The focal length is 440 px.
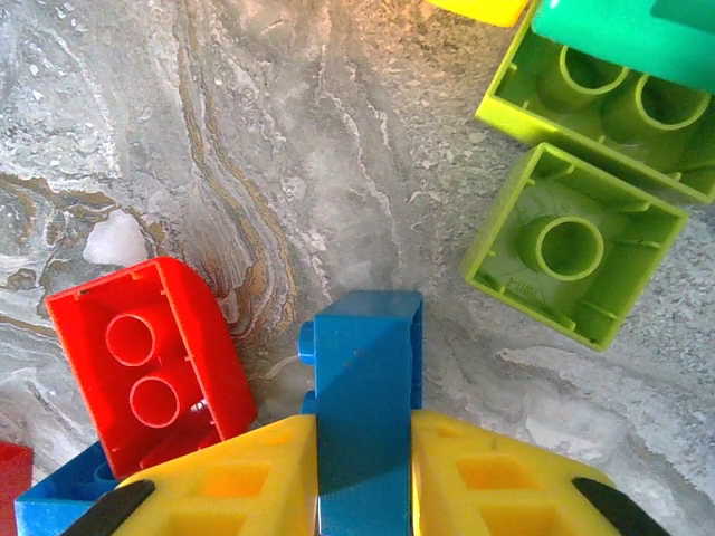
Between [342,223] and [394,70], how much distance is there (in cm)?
4.1

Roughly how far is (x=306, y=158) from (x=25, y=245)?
8.9 cm

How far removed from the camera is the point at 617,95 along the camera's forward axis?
90 millimetres

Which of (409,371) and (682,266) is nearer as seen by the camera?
(409,371)

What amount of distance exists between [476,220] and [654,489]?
0.084m

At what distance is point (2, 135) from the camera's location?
0.124 meters

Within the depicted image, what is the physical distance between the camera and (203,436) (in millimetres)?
107

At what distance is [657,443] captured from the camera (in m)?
0.111

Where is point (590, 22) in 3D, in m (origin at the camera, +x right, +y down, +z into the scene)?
(0.038, -0.041, 0.071)

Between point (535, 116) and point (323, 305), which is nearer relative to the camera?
point (535, 116)

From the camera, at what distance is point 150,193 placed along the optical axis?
12.1cm

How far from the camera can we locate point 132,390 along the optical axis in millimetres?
103

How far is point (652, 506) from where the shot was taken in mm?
113

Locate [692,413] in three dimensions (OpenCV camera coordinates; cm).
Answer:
(8.4, 3.7, 10.9)

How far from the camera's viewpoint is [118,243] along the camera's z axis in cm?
12.4

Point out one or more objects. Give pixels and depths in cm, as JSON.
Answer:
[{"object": "red brick", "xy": [146, 357], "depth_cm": 10.2}, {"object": "blue lego brick", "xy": [368, 370], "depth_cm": 8.4}]

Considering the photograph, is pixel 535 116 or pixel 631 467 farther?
pixel 631 467

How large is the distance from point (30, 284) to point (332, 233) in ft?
0.304
